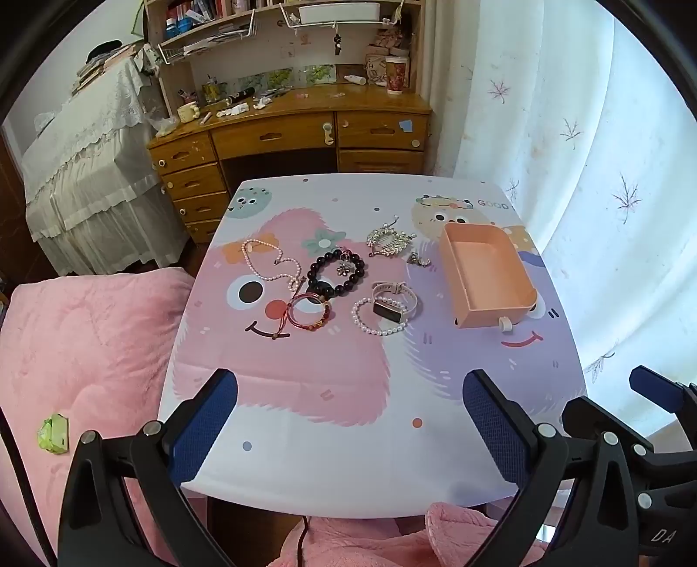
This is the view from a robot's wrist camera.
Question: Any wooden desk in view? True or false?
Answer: True.

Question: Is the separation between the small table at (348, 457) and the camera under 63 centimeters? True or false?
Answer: True.

